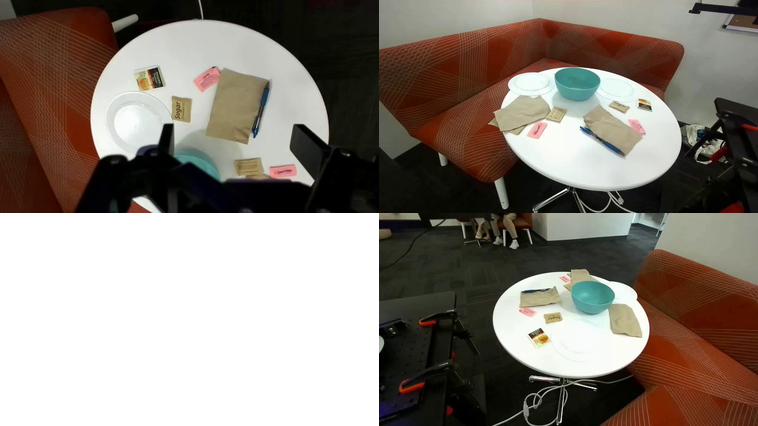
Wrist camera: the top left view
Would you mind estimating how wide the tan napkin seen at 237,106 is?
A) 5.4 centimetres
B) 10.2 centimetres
B
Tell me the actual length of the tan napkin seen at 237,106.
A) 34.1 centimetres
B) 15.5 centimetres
B
